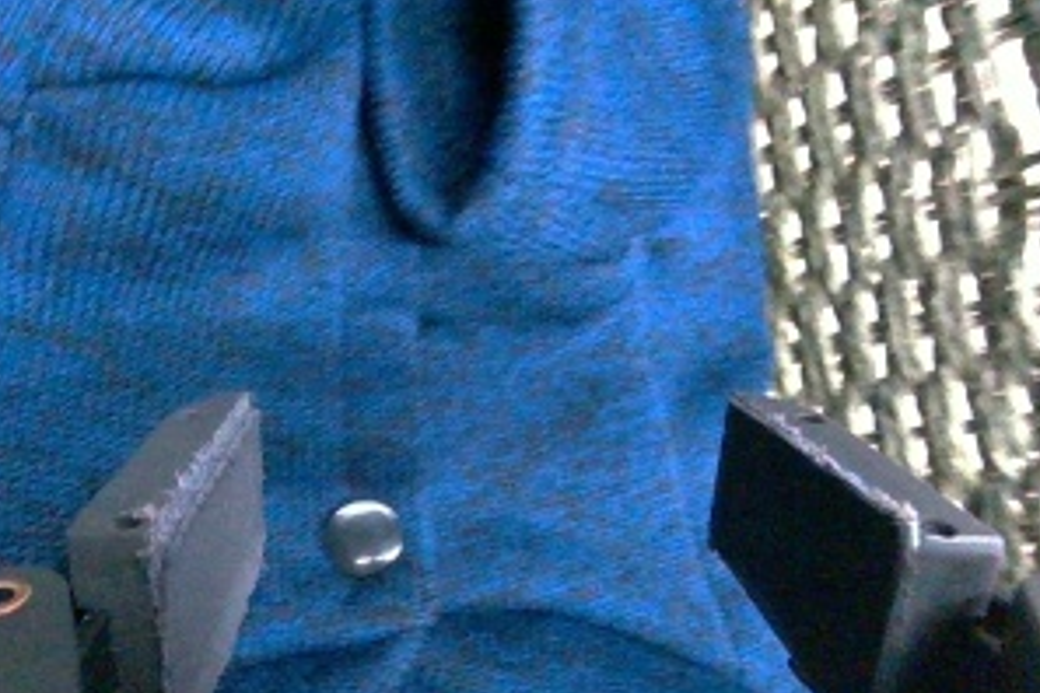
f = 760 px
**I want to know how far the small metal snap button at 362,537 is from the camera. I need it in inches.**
4.7 in, roughly.

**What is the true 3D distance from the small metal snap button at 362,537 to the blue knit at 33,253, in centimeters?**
I'd say 6.4 cm.

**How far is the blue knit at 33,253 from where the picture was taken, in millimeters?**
That's 109 mm.

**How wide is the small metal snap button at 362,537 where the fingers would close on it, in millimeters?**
I'd say 12 mm.

